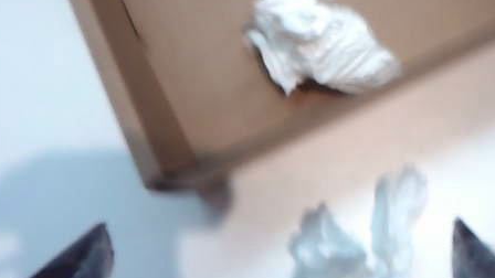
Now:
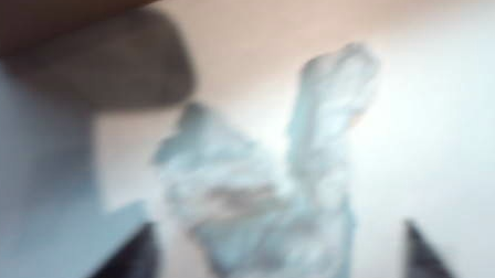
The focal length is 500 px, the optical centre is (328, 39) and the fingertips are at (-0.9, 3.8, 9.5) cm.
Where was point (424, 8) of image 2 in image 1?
[455, 139]
